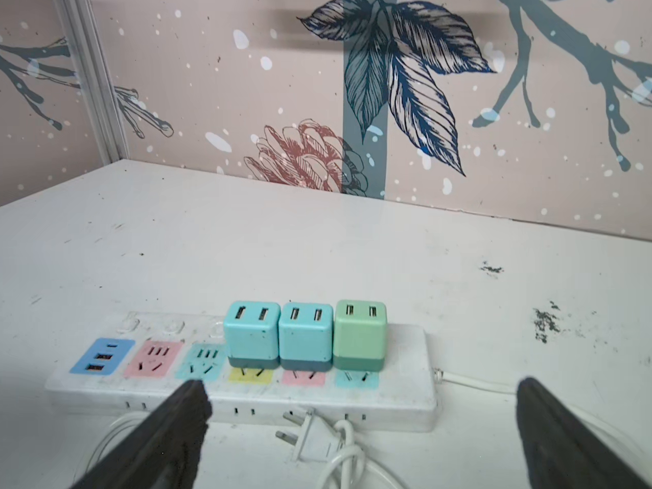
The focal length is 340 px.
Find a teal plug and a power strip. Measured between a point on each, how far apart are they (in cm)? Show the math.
Teal plug: at (306, 319), depth ≈ 26.3 cm
Power strip: at (387, 400), depth ≈ 25.7 cm
Offset in the image plane ≈ 8.2 cm
Depth offset = 26.3 - 25.7 = 0.6 cm
Total distance = sqrt(offset in the image plane^2 + depth offset^2) = sqrt(8.2^2 + 0.6^2) = 8.2 cm
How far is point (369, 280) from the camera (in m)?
0.423
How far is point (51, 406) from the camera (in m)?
0.279
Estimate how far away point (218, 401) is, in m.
0.258
